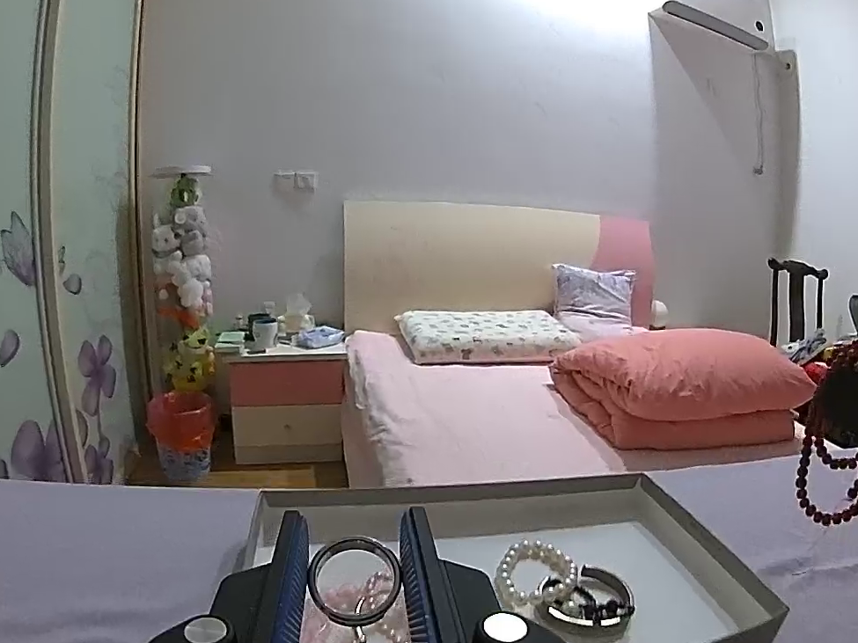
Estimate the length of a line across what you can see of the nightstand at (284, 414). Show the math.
Actual size ≈ 46.9 cm
Edges: (282, 344), (286, 462)
Size in the image = √((286 - 282)² + (462 - 344)²) = 118 px
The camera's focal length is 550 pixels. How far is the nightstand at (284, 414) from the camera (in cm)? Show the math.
Depth = focal length × actual size / size in the image = 550 × 46.9 / 118 = 218.6 cm
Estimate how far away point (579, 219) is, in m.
2.23
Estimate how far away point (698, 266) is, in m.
2.40
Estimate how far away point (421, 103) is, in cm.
209.1
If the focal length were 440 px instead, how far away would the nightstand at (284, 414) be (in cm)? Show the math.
Depth = focal length × actual size / size in the image = 440 × 46.9 / 118 = 174.9 cm
